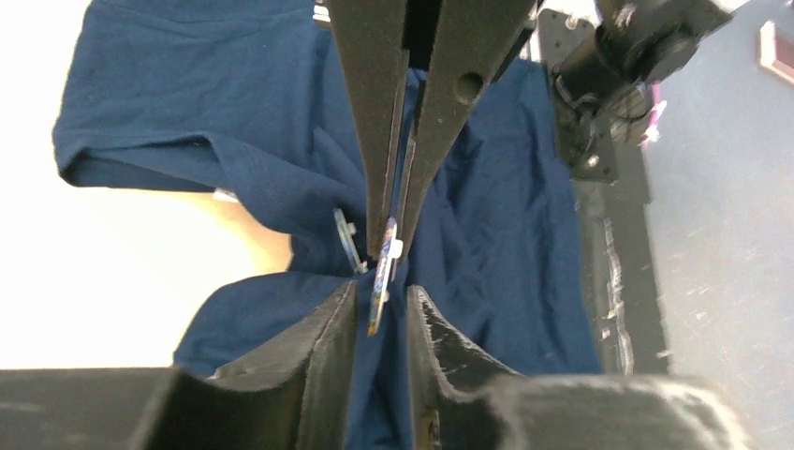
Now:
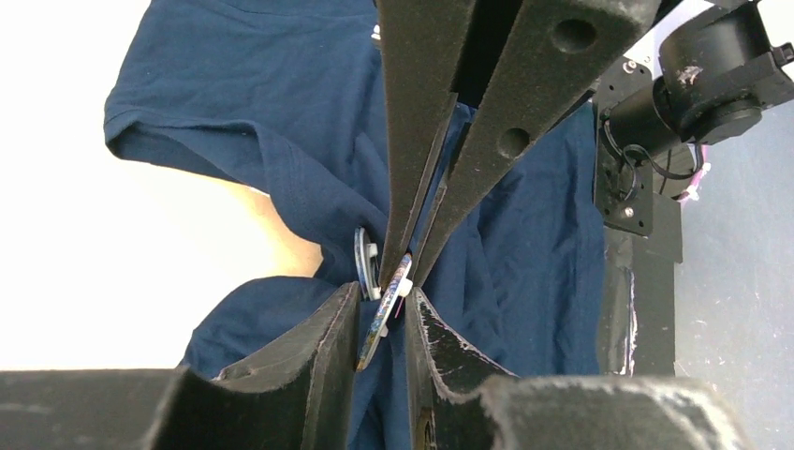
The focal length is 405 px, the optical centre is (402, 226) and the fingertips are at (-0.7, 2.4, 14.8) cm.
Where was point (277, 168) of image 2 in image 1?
[237, 166]
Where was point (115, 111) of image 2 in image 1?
[63, 138]
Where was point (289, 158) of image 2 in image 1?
[248, 156]
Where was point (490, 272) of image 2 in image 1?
[466, 240]
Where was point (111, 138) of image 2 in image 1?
[64, 168]
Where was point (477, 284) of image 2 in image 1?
[456, 253]
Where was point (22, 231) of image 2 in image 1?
out of view
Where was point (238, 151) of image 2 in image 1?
[193, 161]
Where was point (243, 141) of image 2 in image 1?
[197, 150]
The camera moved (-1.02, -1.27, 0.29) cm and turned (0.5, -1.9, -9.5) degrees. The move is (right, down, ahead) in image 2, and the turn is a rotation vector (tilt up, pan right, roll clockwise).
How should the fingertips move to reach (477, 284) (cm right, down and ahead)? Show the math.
Same point in image 1: (456, 253)
Lens distortion: small
With the camera's turn undone = (456, 253) rotated by (-0.5, 1.9, 9.5) degrees = (464, 266)
Parallax in y = 266 - 284 = -18 px
Pixels from centre = 266 - 226 = 40 px
Depth = (focal length * move down - pixels from centre * move ahead) / parallax = (405 * (-1.27) - 40 * 0.29) / (-18) = (-514.35 - 11.6) / (-18) = -525.95 / (-18) = 29.2 cm
Right of the camera = (x - centre x) * depth / focal length = (477 - 402) * 29.2 / 405 = 5.4 cm
Down from the camera = (y - centre y) * depth / focal length = (284 - 226) * 29.2 / 405 = 4.2 cm
From the fingertips = (right, down, depth) - fingertips = (5.4, 4.2, 29.2) - (-0.7, 2.4, 14.8) = (6.1, 1.8, 14.4) cm
Is that point where the fingertips would close? no
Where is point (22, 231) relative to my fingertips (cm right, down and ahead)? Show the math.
Same point in image 1: out of view, so can't triangulate
Depth by eye ≈ 23.7 cm
Right of the camera ≈ -22.5 cm
Down from the camera ≈ 0.3 cm
From the fingertips = (right, down, depth) - fingertips = (-22.5, 0.3, 23.7) - (-0.7, 2.4, 14.8) = (-21.8, -2.1, 8.9) cm
Is that point where the fingertips would close? no
